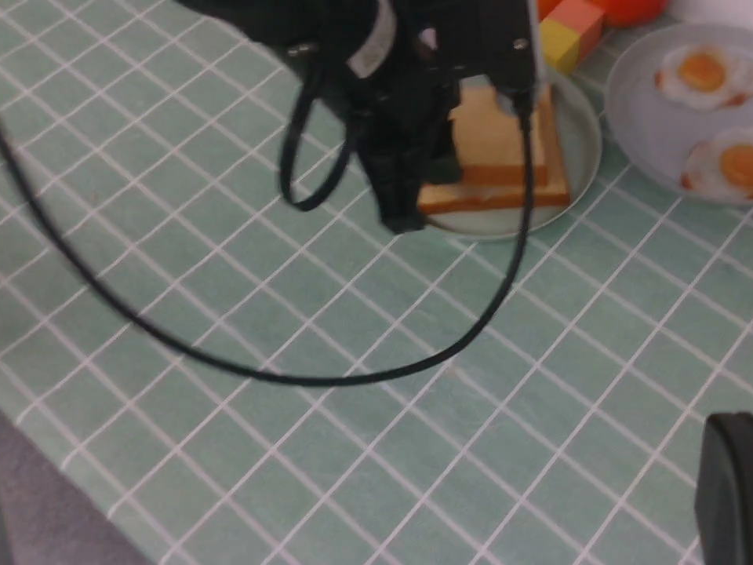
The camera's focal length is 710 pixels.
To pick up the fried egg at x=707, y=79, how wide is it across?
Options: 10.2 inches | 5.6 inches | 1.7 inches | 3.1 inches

3.1 inches

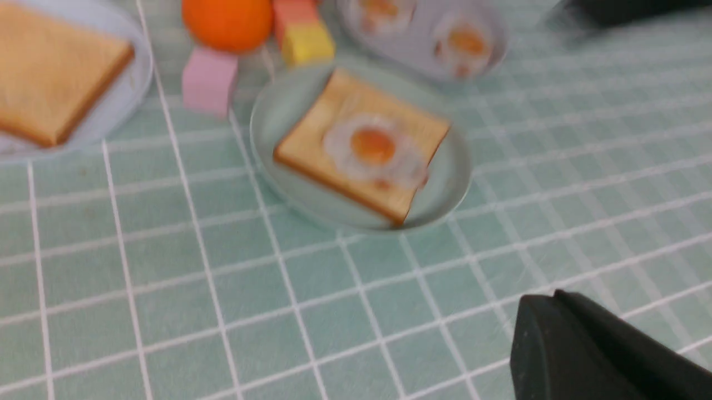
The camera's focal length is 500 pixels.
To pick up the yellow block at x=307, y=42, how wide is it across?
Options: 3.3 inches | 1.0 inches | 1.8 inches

1.8 inches

